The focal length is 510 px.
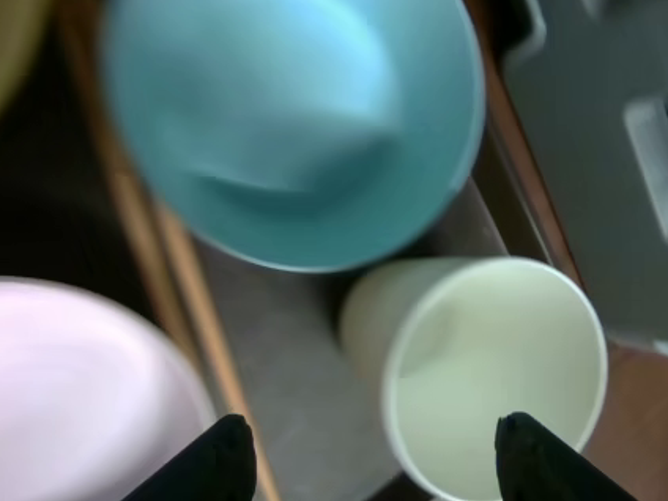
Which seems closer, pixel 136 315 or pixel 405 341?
pixel 405 341

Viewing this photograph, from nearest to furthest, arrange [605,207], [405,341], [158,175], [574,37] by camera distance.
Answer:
[405,341], [158,175], [574,37], [605,207]

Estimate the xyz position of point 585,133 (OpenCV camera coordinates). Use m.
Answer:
(0.104, -0.048, 0.204)

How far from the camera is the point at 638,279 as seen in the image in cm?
21.5

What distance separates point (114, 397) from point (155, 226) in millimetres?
67

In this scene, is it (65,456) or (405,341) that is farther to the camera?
(65,456)

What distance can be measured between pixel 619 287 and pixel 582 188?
51mm

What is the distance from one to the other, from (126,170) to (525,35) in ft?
0.546

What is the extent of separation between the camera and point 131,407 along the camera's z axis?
7.85 inches

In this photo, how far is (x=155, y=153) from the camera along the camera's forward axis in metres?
0.168

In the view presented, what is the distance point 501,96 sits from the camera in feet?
0.760

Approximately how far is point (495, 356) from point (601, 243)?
0.078 m

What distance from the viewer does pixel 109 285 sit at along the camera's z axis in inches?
7.70

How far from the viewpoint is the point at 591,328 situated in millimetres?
162

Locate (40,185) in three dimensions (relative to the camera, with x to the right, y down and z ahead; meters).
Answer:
(-0.103, -0.023, 0.187)

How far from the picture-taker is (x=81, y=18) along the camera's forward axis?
0.609ft

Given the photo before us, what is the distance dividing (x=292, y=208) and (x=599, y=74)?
127mm

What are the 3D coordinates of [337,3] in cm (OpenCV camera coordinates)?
(0.2, -9.4, 19.7)

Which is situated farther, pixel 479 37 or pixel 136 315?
pixel 479 37

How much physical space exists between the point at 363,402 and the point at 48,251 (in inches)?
5.45

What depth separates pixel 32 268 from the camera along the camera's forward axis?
0.618 ft

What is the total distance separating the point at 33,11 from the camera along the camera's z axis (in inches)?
6.90

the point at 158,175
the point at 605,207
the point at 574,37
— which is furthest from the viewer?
the point at 605,207
